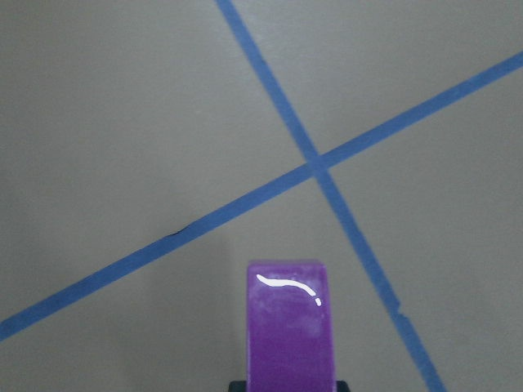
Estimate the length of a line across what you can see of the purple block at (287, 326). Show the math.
Actual size ≈ 3.2 cm
Edges: (248, 326), (331, 326)
Size in pixels = 331 − 248 = 83 px
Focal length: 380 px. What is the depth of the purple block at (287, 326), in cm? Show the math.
Distance = focal length × actual size / size in pixels = 380 × 3.2 / 83 = 14.7 cm
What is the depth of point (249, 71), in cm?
25.5
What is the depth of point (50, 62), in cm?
25.0
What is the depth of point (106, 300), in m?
0.224
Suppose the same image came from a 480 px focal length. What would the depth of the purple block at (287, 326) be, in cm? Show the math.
Distance = focal length × actual size / size in pixels = 480 × 3.2 / 83 = 18.5 cm
